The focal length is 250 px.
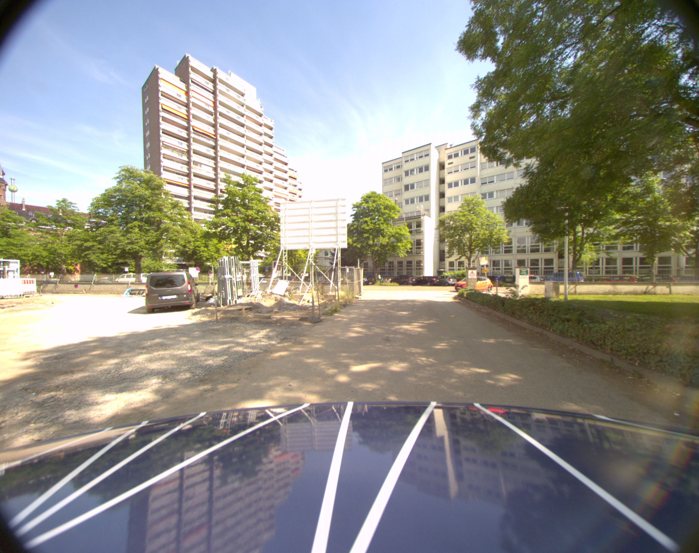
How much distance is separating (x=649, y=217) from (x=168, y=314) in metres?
29.9

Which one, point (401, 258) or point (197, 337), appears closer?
point (197, 337)

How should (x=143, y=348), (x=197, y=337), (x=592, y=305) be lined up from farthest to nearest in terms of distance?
(x=592, y=305)
(x=197, y=337)
(x=143, y=348)

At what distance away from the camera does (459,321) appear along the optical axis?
8.38 meters

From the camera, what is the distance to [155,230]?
27436 mm

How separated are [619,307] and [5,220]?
57311 millimetres

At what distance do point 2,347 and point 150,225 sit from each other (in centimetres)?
2480

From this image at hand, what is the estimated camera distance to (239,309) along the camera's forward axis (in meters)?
10.7

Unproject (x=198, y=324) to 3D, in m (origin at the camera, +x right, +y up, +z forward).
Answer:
(-5.50, -1.61, 8.85)

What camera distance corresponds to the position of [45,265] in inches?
2040

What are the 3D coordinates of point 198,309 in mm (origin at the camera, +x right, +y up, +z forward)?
(-7792, -1517, 12591)

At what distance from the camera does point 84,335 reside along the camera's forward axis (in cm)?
746

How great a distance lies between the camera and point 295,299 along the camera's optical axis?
590 inches

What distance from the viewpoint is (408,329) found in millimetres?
7550

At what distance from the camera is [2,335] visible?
292 inches

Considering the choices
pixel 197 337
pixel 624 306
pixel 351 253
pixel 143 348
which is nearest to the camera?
pixel 143 348

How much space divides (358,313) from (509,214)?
660 cm

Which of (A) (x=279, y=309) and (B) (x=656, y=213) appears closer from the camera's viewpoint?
(A) (x=279, y=309)

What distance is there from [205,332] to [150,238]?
951 inches

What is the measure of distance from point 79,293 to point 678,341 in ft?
114

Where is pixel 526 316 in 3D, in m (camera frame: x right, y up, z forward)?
(4.75, -0.99, 6.64)

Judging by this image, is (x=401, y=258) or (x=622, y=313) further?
(x=401, y=258)

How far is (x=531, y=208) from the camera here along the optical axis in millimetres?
6732
